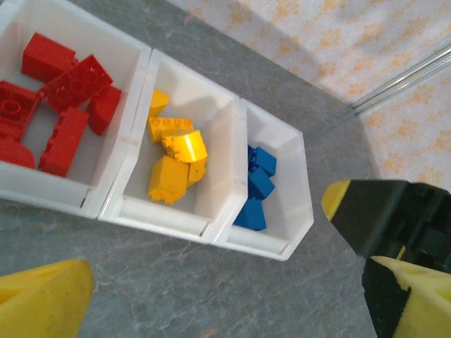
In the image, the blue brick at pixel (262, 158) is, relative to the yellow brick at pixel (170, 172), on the right.
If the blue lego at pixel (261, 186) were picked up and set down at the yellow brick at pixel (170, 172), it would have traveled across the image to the left.
